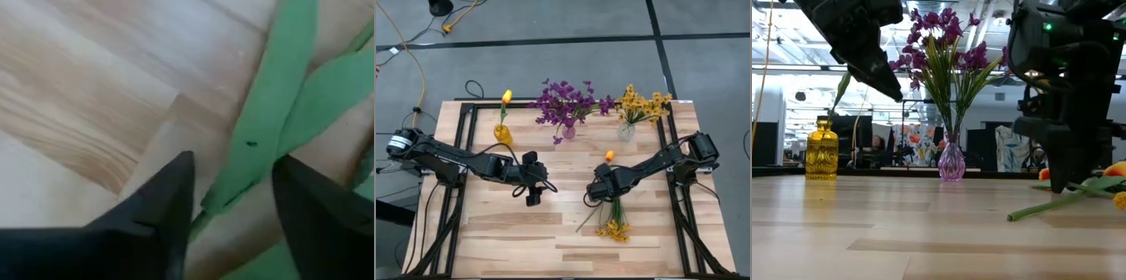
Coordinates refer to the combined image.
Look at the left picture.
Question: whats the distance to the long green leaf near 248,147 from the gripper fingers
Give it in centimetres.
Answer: 1.2 centimetres.

